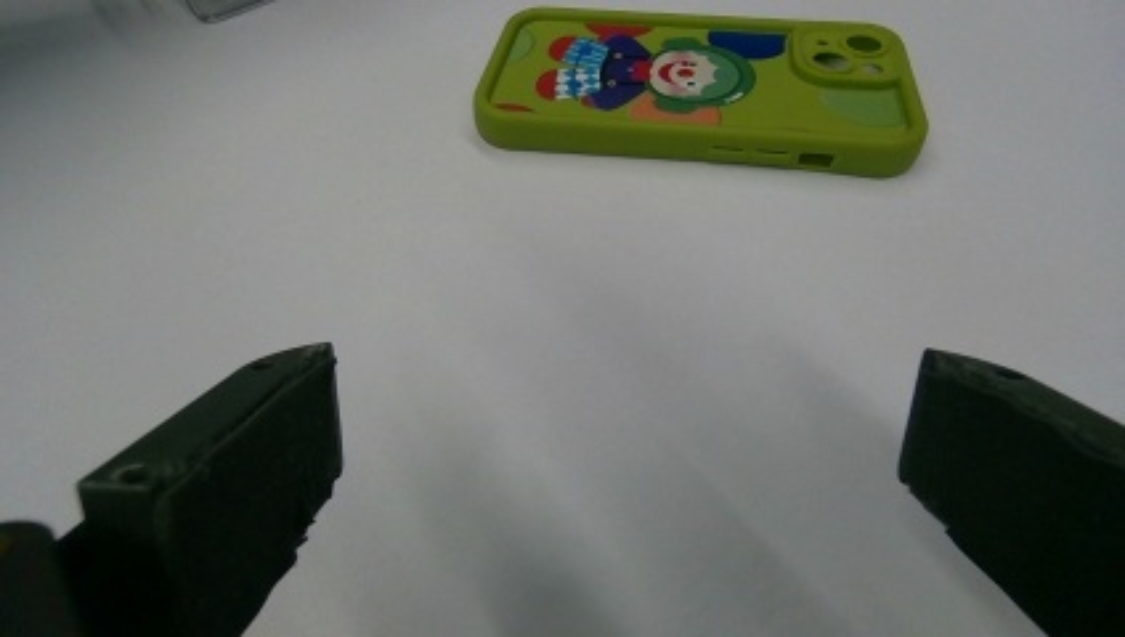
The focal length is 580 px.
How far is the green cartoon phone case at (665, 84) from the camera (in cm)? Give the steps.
Physical size ~ 14.9 cm
Edge pixels: (486, 70), (919, 104)
Size in pixels = sqrt((919 - 486)**2 + (104 - 70)**2) = 434 px
Distance = focal length * physical size / size in pixels = 580 * 14.9 / 434 = 19.9 cm
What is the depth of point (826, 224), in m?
0.176
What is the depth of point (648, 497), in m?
0.131
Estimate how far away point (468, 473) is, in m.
0.137
